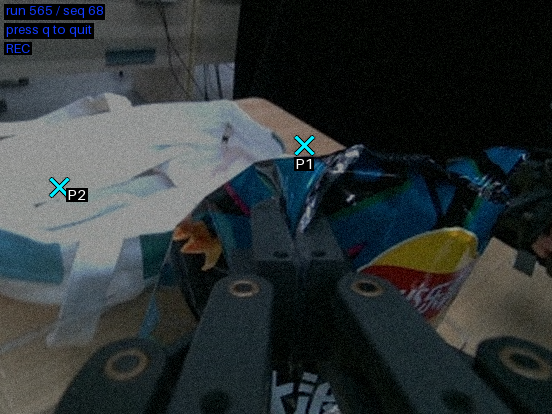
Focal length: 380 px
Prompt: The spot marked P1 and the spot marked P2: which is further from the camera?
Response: the spot marked P1

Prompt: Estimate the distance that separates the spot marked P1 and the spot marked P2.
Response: 37.6cm

